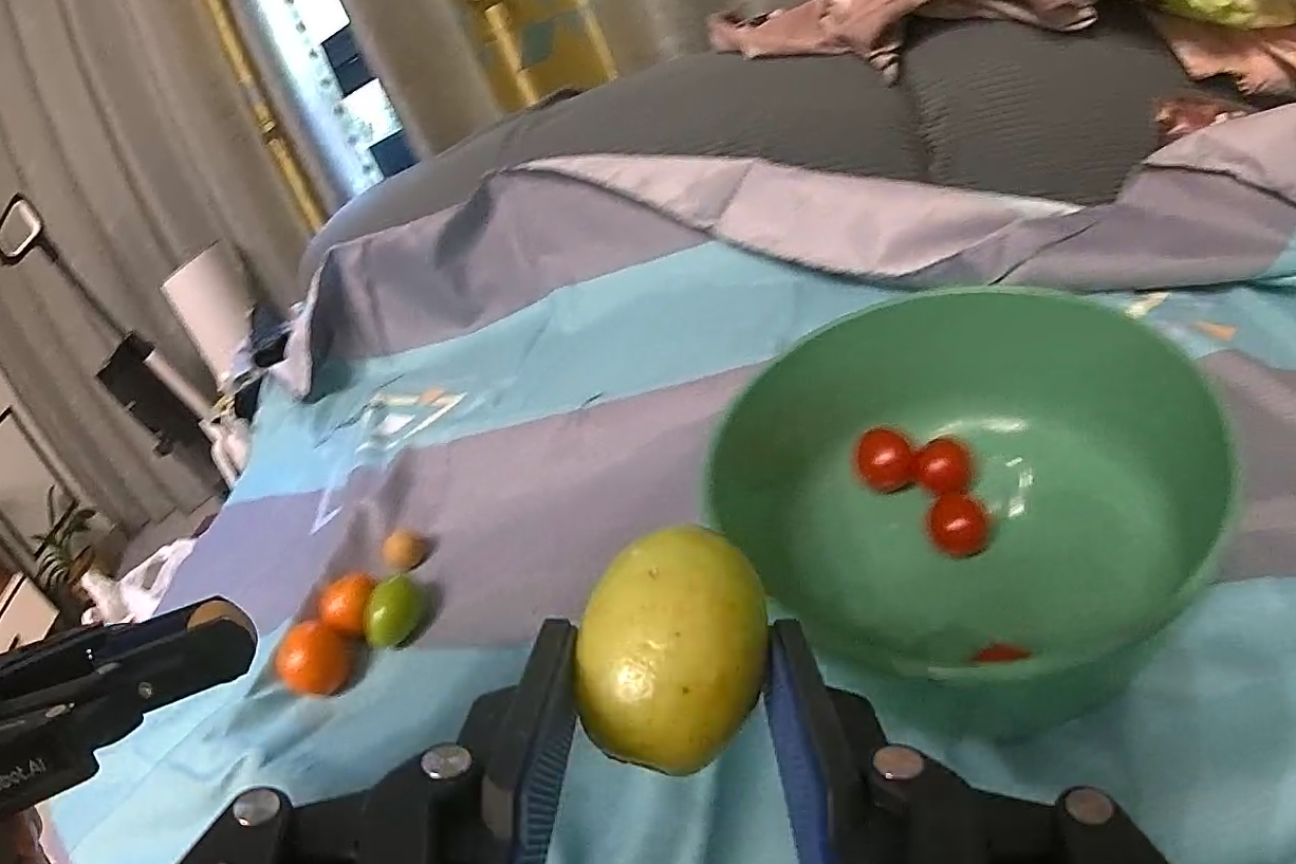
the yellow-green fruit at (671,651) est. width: 1.3 in
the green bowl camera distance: 9.9 in
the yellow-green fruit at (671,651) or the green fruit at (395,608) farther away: the green fruit
